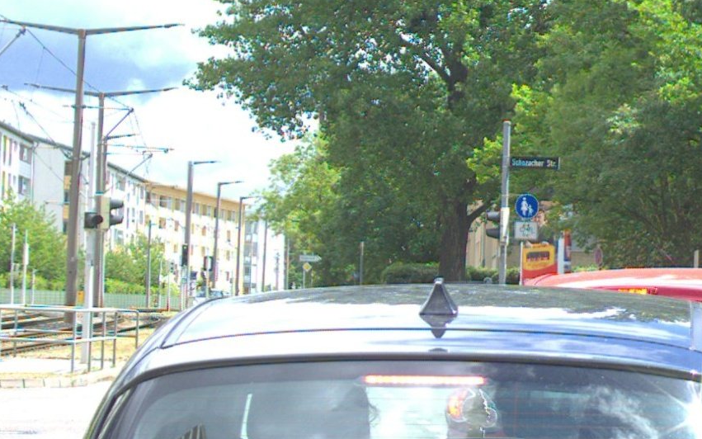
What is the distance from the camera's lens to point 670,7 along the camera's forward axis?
2114 inches

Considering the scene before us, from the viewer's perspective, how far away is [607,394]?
15.6 ft

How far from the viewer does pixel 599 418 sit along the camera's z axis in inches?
196

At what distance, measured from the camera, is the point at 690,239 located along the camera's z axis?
49835mm
